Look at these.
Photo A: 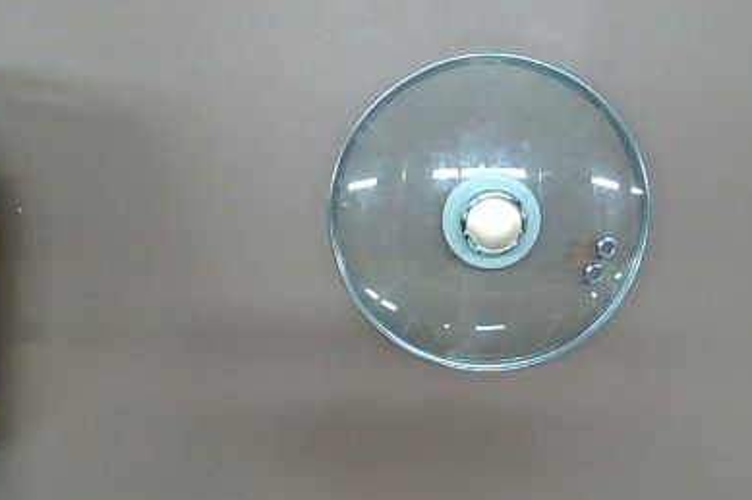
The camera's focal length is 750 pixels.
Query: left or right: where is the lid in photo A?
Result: right
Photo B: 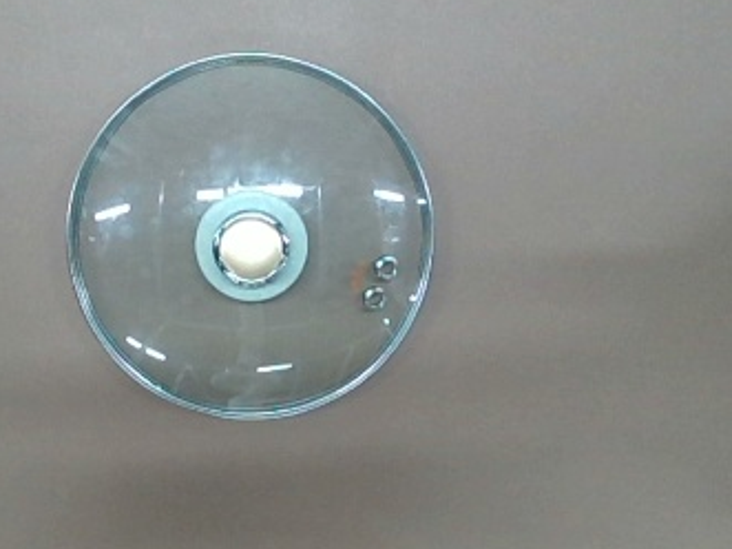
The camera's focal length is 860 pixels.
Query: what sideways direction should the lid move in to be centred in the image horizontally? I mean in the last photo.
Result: right
